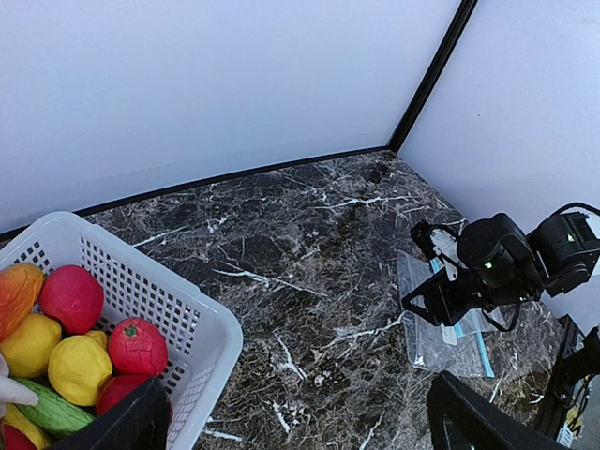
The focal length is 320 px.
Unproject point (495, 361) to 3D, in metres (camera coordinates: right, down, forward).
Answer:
(0.364, 0.241, 0.461)

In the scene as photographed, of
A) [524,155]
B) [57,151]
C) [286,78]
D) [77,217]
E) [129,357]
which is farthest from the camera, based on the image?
[524,155]

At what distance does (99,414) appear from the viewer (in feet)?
0.707

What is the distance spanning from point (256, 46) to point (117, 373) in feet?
1.581

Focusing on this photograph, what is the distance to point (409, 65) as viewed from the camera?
711 millimetres

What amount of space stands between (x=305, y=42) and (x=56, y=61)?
395 mm

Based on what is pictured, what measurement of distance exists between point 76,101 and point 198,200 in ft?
0.839

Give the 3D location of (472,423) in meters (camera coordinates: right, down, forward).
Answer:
(0.047, 0.051, 0.064)

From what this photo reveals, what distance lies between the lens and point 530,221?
0.676 meters

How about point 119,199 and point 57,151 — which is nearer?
point 57,151

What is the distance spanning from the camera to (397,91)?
0.763 meters

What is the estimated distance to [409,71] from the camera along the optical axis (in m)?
0.733

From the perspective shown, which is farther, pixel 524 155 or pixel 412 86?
pixel 412 86

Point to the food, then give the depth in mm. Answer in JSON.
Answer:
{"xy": [75, 327], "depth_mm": 270}

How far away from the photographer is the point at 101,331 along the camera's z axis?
0.301 m

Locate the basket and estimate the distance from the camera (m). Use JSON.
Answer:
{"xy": [178, 300], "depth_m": 0.297}

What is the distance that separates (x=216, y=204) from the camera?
1.735ft

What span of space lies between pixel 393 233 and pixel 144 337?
492 millimetres

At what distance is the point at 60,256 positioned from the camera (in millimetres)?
305
